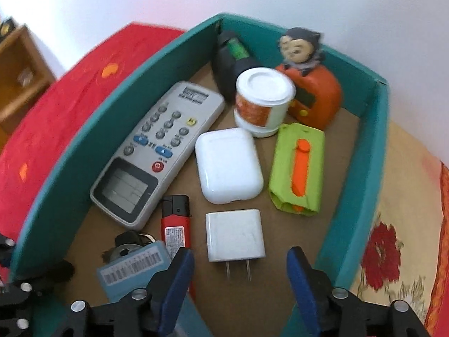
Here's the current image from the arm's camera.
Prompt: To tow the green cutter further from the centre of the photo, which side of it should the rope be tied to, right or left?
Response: right

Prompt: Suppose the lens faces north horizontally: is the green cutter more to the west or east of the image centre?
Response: east

